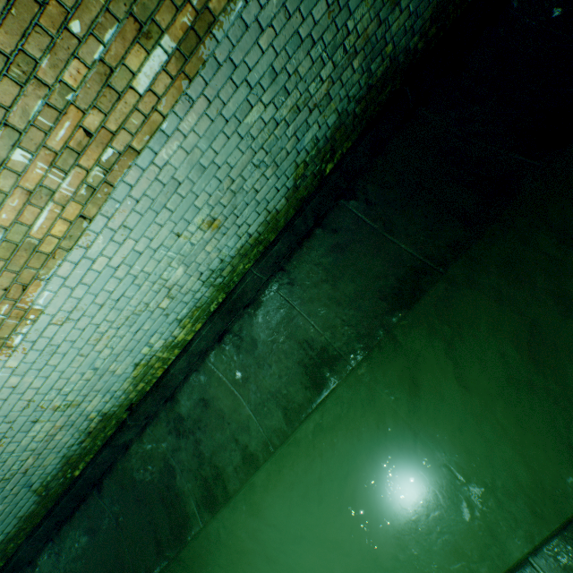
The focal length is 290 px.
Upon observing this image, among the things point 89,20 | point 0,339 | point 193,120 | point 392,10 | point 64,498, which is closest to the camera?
point 89,20

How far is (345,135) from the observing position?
301cm

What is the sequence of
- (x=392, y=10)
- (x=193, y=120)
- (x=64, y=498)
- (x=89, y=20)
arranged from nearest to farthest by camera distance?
(x=89, y=20) < (x=193, y=120) < (x=392, y=10) < (x=64, y=498)

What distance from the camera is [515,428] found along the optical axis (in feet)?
7.11

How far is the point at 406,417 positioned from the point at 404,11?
12.0 ft

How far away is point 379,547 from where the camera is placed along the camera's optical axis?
7.79 ft

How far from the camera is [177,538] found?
10.9ft

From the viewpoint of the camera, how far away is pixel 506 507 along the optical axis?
6.73ft

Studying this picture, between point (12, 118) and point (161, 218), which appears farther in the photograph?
point (161, 218)

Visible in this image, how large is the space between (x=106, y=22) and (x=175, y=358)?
308 cm

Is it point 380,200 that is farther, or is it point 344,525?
point 380,200

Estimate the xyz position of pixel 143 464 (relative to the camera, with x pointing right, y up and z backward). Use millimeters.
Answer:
(-1864, -2320, -3740)

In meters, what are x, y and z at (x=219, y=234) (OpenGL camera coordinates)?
(-0.67, 0.53, -2.88)

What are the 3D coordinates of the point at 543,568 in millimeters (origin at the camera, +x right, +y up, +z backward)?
(1604, -1760, -1785)

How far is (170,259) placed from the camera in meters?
2.74

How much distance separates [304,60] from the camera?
236 centimetres

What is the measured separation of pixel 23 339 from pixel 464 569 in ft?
12.7

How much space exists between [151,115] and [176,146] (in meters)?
0.26

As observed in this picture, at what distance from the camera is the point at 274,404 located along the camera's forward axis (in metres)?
3.21

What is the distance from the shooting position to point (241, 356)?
137 inches

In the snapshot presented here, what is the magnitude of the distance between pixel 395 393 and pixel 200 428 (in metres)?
2.37

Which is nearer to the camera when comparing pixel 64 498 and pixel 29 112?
pixel 29 112

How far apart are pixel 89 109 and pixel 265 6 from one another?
54.9 inches
